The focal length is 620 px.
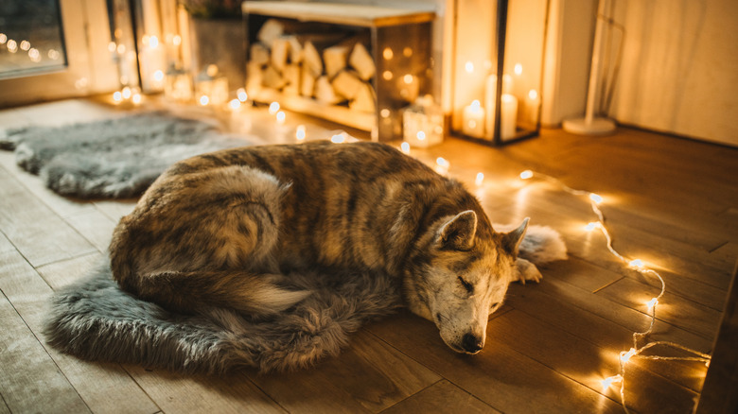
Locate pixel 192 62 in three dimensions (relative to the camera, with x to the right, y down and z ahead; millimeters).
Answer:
(-1378, -1127, 4805)

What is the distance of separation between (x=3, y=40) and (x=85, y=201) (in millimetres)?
2797

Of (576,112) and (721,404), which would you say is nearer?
(721,404)

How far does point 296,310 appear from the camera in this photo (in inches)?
76.0

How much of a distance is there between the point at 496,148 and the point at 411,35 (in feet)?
2.80

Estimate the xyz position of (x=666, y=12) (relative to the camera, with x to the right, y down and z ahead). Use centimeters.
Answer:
(179, -117, 369)

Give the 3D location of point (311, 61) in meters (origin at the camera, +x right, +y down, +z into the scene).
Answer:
(-0.39, -0.98, 4.16)

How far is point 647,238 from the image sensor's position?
2527 millimetres

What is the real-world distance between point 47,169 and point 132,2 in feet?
6.71

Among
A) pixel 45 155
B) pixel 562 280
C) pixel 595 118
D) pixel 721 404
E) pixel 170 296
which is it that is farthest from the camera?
pixel 595 118

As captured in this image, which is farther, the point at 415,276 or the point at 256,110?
the point at 256,110

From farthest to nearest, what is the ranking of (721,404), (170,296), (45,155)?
(45,155) → (170,296) → (721,404)

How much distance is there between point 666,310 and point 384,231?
3.15 ft

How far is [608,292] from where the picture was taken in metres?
2.14

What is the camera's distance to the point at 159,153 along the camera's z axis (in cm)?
348

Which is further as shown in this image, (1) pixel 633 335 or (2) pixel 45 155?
(2) pixel 45 155

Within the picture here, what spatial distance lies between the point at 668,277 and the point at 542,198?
2.76 feet

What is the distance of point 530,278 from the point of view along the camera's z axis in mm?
2199

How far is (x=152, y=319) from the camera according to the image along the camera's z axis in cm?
183

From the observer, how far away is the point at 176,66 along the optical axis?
193 inches

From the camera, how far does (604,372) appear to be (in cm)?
172

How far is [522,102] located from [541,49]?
37 cm

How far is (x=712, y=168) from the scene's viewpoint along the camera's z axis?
3.29 m
